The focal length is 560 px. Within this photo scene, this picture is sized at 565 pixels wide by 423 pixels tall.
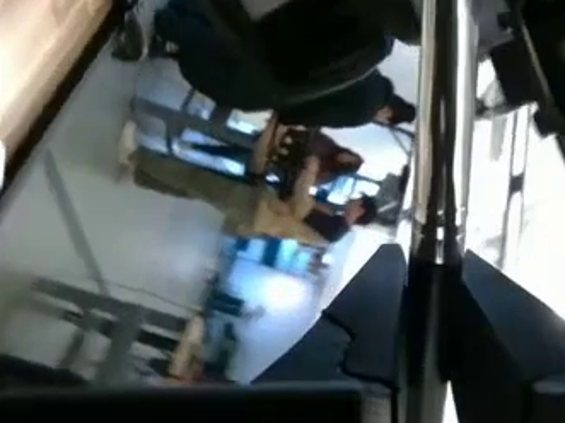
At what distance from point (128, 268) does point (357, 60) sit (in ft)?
13.48

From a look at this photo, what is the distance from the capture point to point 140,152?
3.72 metres

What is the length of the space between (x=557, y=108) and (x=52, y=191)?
9.803 feet

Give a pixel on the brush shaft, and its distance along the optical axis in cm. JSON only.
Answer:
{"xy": [432, 132], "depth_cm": 7.9}

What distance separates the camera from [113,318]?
3.20 metres

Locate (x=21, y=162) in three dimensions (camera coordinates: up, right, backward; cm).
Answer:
(4.9, -24.9, -58.8)

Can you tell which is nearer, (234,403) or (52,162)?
(234,403)

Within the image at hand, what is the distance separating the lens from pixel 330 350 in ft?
0.22

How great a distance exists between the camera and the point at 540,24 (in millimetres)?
146

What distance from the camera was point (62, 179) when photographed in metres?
2.95

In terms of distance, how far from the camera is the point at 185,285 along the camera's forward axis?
12.786ft

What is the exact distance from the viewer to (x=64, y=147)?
283.9cm

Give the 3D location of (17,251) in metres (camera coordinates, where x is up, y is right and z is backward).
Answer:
(-0.175, -1.177, -2.776)

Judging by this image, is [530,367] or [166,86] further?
[166,86]

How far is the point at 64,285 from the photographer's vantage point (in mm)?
3389

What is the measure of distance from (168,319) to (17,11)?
2.86 meters

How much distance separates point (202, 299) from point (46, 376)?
1201 mm

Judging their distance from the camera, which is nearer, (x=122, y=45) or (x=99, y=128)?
(x=122, y=45)
